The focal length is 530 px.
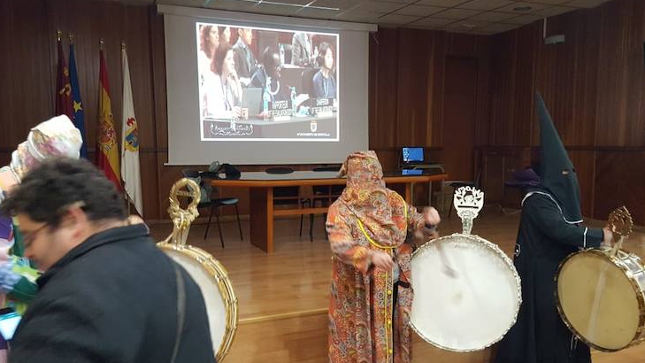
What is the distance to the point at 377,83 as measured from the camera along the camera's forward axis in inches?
305

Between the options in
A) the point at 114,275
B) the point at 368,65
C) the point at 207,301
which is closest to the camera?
the point at 114,275

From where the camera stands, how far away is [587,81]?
665cm

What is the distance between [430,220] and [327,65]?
533 cm

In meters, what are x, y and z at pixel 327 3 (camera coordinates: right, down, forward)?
(0.07, -2.15, 6.43)

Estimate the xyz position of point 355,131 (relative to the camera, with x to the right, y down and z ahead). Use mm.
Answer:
(476, -721, 7611)

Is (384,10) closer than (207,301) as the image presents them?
No

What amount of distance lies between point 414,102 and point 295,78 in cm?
193

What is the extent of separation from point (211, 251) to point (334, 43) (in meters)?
3.69

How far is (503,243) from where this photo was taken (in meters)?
5.17

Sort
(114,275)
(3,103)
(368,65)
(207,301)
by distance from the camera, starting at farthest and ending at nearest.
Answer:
1. (368,65)
2. (3,103)
3. (207,301)
4. (114,275)

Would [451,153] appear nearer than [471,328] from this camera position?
No

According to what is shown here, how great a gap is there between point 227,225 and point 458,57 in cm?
444

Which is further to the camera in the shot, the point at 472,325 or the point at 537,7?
the point at 537,7

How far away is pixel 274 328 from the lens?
2.97 metres

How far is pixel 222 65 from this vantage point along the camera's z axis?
22.3ft

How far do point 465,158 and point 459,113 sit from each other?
74 cm

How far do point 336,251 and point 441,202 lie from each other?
5.94 meters

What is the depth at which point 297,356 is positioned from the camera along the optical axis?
2965 millimetres

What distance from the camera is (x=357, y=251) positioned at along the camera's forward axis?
2.13m

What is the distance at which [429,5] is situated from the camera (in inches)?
258

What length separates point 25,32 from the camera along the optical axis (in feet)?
19.8

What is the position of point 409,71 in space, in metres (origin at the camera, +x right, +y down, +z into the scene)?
(1.30, -1.64, 7.88)
